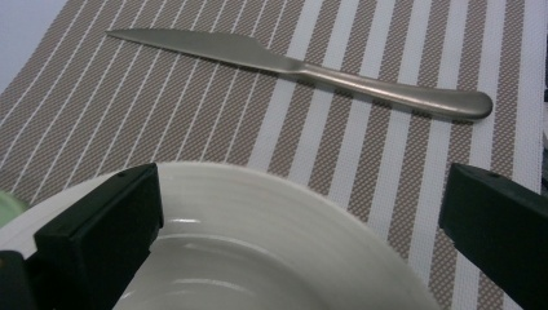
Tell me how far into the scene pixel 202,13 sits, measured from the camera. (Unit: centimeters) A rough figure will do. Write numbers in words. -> Eighteen centimetres
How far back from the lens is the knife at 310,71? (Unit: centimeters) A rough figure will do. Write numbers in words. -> Sixteen centimetres
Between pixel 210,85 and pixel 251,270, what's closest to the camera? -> Pixel 251,270
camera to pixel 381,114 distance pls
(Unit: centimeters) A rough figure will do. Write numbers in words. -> Sixteen centimetres
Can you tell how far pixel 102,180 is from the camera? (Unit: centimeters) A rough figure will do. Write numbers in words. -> Eleven centimetres
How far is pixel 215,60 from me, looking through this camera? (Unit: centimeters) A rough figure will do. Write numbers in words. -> Seventeen centimetres
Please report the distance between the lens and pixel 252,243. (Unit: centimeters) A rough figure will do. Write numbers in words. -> Eleven centimetres
